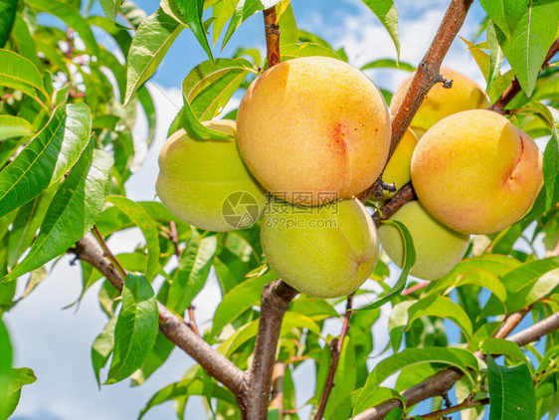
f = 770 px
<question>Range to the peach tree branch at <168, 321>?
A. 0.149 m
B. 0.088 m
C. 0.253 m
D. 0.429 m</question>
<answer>D. 0.429 m</answer>
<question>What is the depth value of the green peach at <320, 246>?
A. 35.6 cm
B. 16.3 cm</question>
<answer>A. 35.6 cm</answer>
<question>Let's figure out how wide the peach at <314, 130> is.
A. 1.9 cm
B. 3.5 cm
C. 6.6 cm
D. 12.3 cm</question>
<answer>C. 6.6 cm</answer>
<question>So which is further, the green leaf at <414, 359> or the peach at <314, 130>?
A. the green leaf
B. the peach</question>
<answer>A. the green leaf</answer>
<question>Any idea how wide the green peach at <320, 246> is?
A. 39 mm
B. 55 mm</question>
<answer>B. 55 mm</answer>
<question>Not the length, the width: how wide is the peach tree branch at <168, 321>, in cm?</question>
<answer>1.1 cm</answer>
